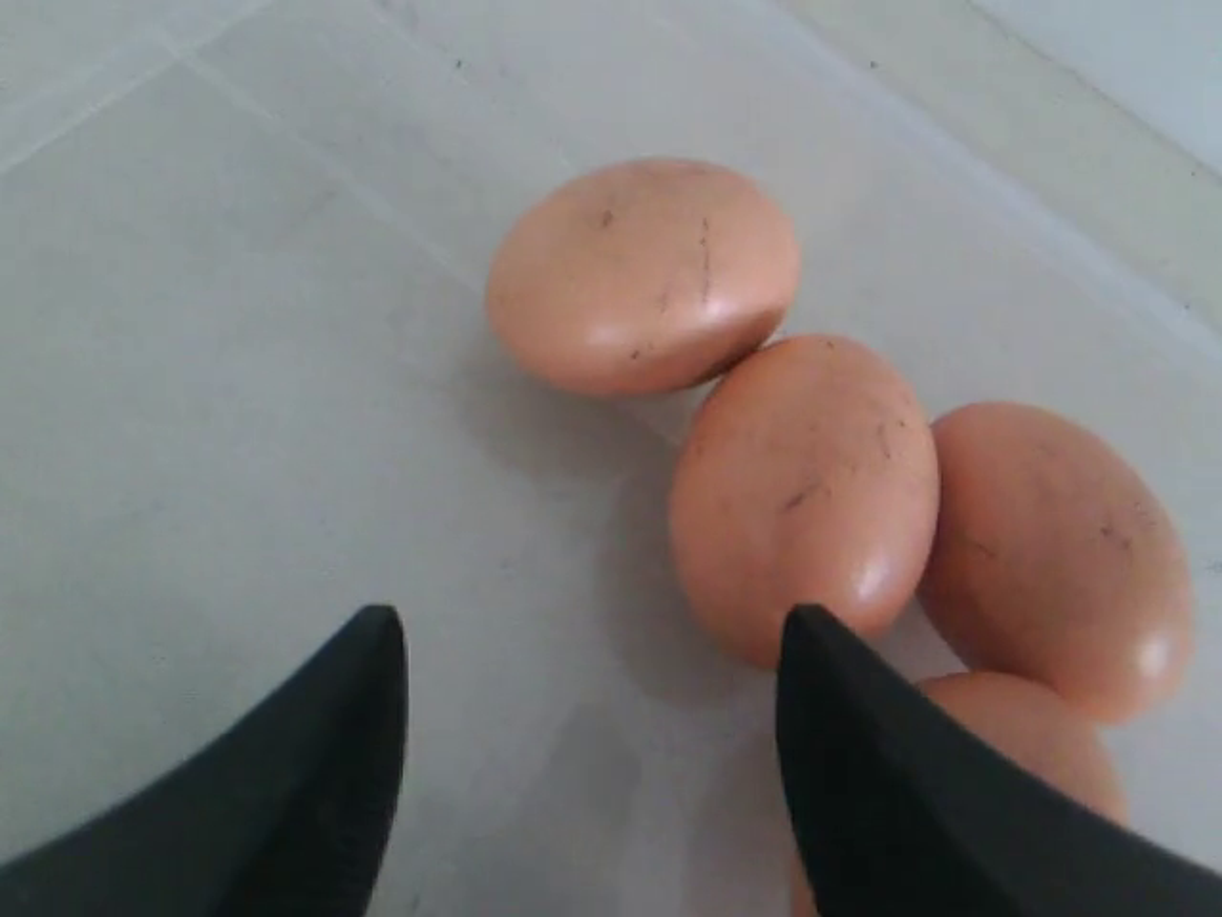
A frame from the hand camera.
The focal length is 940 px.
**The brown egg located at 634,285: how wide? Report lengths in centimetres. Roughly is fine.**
5 cm

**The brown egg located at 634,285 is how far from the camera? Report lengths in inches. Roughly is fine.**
6 in

